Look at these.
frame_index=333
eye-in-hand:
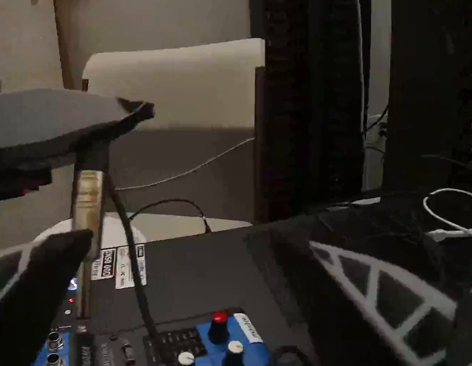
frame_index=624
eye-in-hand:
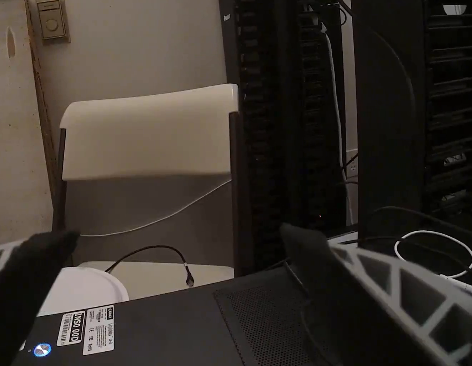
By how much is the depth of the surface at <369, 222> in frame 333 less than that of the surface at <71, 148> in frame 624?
41.7 centimetres.
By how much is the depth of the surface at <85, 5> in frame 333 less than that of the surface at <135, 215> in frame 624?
23.6 centimetres.
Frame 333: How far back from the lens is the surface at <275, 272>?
~35.5 centimetres.
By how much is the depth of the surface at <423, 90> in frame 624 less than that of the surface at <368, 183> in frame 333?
98.4 centimetres.
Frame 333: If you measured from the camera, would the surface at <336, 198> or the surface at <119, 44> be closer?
The surface at <119, 44>.
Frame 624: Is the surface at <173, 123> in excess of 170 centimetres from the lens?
Nope.
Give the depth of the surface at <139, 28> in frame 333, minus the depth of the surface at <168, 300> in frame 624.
61.3 centimetres.
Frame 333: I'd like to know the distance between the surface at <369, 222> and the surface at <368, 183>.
~108.3 centimetres.
